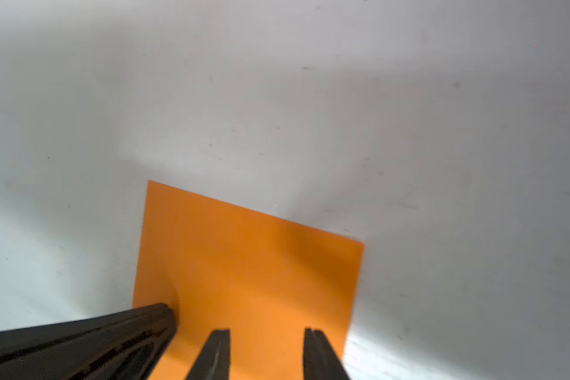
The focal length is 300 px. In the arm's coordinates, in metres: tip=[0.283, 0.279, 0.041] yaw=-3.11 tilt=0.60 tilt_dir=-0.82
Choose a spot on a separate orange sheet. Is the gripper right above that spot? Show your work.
Separate orange sheet: pixel (248, 272)
Spot straight below the gripper: (298, 300)
Offset right in the picture ≈ -0.025 m
Offset up in the picture ≈ 0.008 m
Picture right, in the arm's axes = (cos(yaw), sin(yaw)) = (cos(-3.11), sin(-3.11)) = (-1.000, -0.032)
Picture up, in the arm's axes = (-sin(yaw), cos(yaw)) = (0.032, -1.000)
Move = offset right × picture right + offset up × picture up = -0.025 × (-1.000, -0.032) + 0.008 × (0.032, -1.000) = (0.025, -0.007) m
Goal = tip + move = (0.283, 0.279) + (0.025, -0.007) = (0.308, 0.272) m
Distance to move = √(0.025² + (-0.007)²) = 0.026 m
Lined up (within 0.02 m)? 0.026 ≥ 0.02, so no
